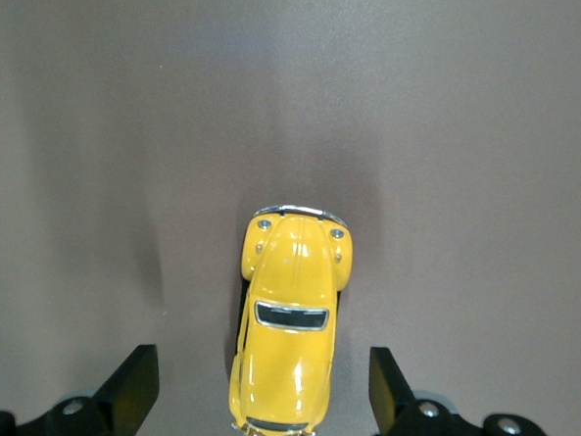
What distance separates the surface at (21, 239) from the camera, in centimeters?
approx. 17.4cm
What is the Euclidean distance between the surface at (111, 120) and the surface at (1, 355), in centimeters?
approx. 12.5cm
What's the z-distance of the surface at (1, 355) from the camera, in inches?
approx. 7.1in
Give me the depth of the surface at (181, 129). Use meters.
approx. 0.169m
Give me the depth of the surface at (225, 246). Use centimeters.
approx. 17.8cm
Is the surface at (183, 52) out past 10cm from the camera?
yep
